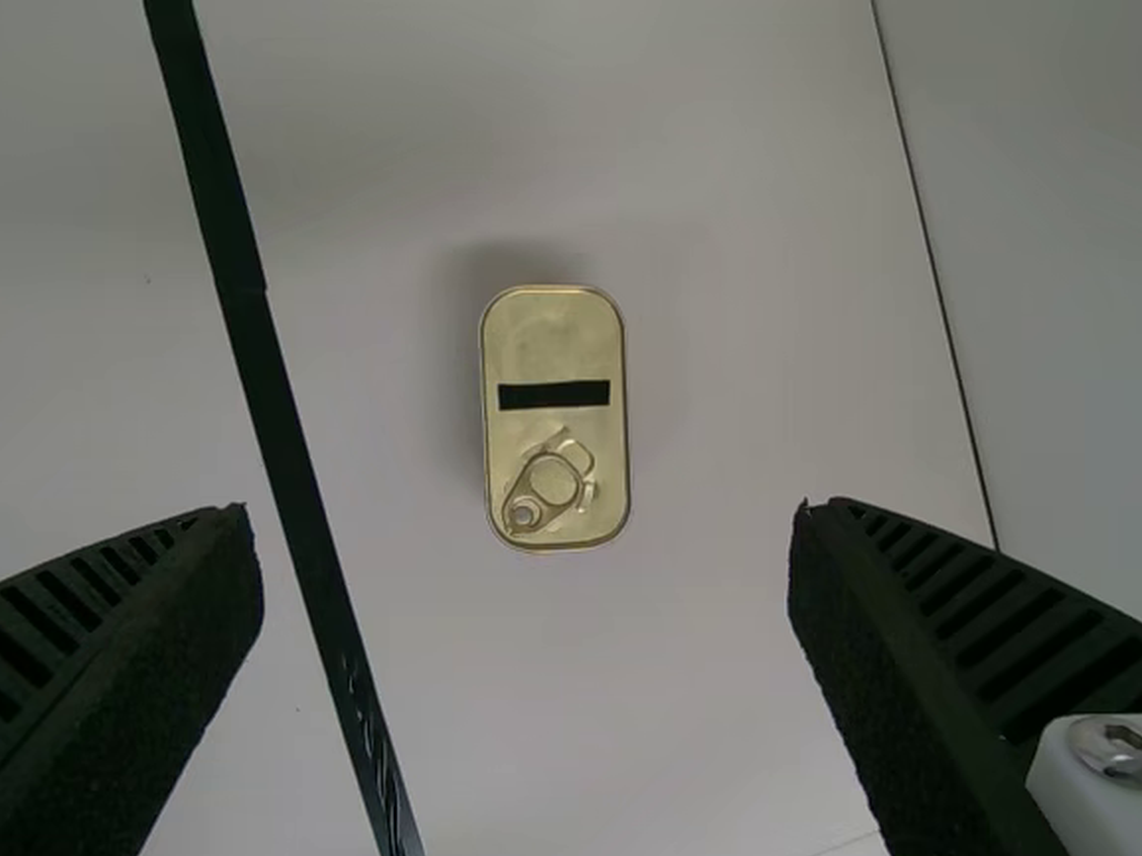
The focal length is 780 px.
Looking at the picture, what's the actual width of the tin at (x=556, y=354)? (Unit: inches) Around 2.2 inches.
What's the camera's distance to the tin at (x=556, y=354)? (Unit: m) Around 0.298 meters.
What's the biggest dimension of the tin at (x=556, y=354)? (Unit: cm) Around 10.1 centimeters.
